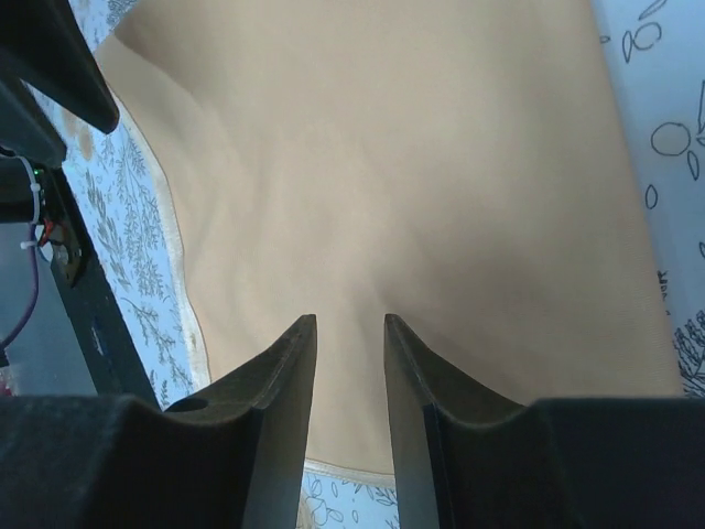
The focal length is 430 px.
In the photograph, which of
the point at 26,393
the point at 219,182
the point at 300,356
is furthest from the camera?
the point at 26,393

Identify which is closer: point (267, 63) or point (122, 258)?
point (267, 63)

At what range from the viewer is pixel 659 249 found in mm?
113

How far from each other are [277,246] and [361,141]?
69mm

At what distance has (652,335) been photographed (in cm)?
11.7

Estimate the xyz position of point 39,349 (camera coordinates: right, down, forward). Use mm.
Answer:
(-412, 106, 561)

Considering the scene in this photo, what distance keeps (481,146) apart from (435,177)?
19 millimetres

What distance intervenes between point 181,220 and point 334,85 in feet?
0.462

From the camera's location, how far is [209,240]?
0.246m

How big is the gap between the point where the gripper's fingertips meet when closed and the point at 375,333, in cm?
3.1

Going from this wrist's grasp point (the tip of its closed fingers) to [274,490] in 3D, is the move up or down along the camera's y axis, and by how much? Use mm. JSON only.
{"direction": "down", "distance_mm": 18}

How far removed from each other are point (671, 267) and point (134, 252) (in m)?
0.322

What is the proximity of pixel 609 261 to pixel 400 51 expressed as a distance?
0.098 m

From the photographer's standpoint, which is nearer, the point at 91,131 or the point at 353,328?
the point at 353,328

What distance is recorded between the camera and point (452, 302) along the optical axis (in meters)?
0.154

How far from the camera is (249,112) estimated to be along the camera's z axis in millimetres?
206

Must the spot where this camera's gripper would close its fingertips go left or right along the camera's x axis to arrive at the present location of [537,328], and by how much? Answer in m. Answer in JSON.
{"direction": "right", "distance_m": 0.060}

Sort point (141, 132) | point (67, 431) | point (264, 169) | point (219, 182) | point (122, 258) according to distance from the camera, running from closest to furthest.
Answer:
point (67, 431) → point (264, 169) → point (219, 182) → point (141, 132) → point (122, 258)

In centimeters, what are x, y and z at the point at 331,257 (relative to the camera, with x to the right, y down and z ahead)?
(-0.9, -0.5, 18.6)

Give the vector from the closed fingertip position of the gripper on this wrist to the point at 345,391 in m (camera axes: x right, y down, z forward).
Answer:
(-0.002, 0.036, 0.045)

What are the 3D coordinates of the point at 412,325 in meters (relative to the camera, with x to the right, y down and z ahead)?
(0.023, 0.021, 0.165)

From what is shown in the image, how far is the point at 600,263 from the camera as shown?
0.122 meters

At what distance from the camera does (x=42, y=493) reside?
29 mm

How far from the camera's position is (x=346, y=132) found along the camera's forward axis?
6.76 inches

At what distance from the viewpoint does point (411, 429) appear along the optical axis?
0.251 feet

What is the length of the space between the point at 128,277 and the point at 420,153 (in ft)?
0.897

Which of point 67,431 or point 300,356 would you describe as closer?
point 67,431
